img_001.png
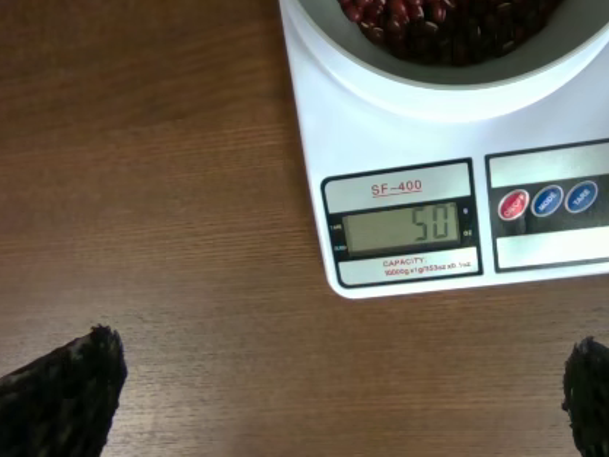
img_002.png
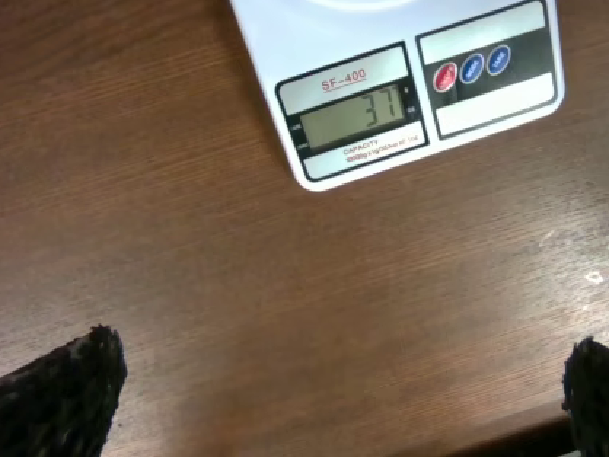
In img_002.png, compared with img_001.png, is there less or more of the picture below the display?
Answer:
more
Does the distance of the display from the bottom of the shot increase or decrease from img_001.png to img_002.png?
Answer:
increase
